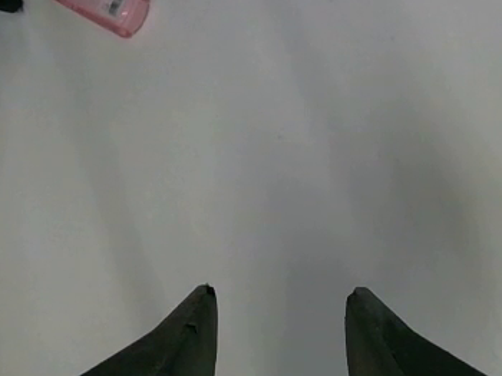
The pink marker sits twenty-three centimetres from the gripper's fingertips.
